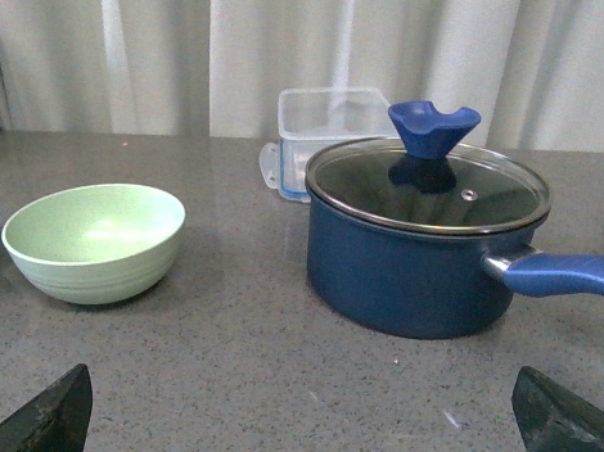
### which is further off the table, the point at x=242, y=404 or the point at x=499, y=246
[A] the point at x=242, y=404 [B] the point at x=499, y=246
[B] the point at x=499, y=246

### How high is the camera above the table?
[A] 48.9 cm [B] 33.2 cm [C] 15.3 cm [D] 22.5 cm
[D] 22.5 cm

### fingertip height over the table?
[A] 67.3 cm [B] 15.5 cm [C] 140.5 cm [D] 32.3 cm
[B] 15.5 cm

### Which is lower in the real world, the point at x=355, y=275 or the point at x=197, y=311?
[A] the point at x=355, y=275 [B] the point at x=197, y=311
[B] the point at x=197, y=311

